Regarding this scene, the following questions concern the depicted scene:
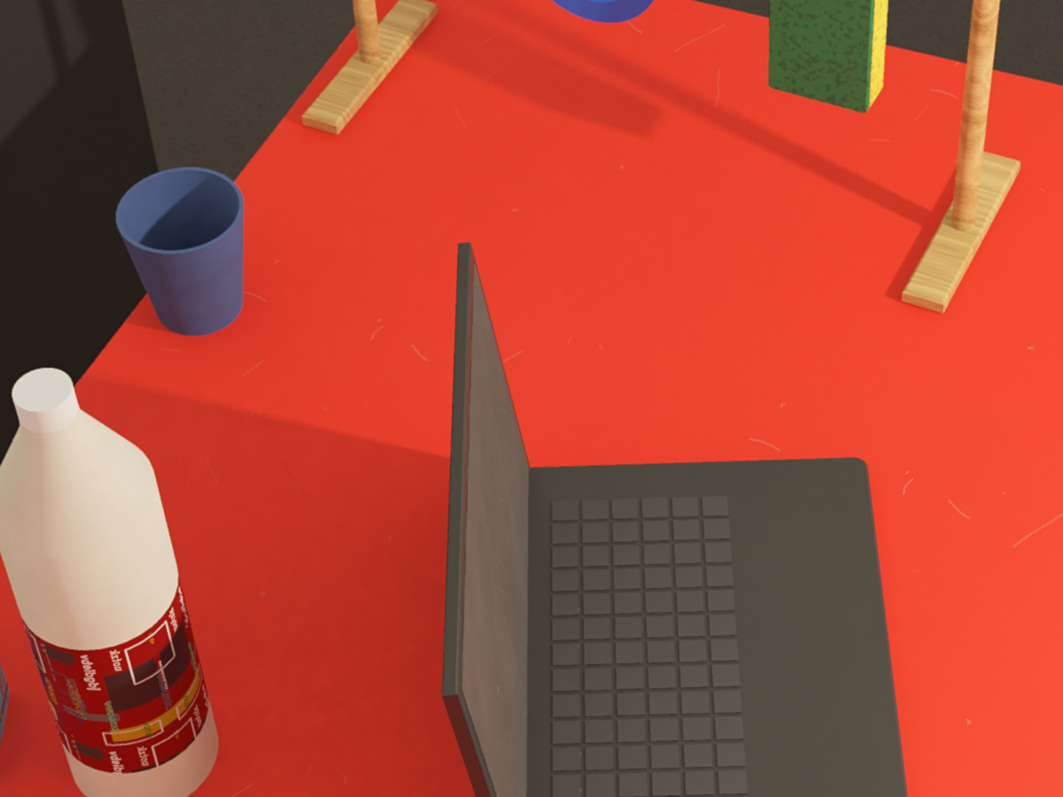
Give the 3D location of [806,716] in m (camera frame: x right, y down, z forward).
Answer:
(0.161, 0.186, 1.435)

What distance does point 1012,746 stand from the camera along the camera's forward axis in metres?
1.428

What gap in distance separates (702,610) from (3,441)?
0.956 metres

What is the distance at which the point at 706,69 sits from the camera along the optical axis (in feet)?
6.123

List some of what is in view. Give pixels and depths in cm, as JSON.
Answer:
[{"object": "bottle", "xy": [102, 599], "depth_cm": 128.7}, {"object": "laptop", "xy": [656, 615], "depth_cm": 149.2}]

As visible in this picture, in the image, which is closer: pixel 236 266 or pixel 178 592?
pixel 178 592

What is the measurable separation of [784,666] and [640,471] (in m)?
0.178

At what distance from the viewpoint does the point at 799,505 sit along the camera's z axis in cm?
154.7

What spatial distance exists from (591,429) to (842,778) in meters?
0.322

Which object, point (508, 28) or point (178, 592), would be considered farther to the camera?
point (508, 28)

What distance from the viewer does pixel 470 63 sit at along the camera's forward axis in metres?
1.886

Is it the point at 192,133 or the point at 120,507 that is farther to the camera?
the point at 192,133

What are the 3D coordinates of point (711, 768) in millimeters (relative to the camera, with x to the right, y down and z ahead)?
(104, 213, 1413)

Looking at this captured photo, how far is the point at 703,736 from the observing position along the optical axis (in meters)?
1.428

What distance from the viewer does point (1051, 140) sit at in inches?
70.50

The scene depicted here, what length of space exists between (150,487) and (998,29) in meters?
1.946

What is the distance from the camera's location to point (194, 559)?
1557mm

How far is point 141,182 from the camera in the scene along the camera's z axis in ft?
5.484
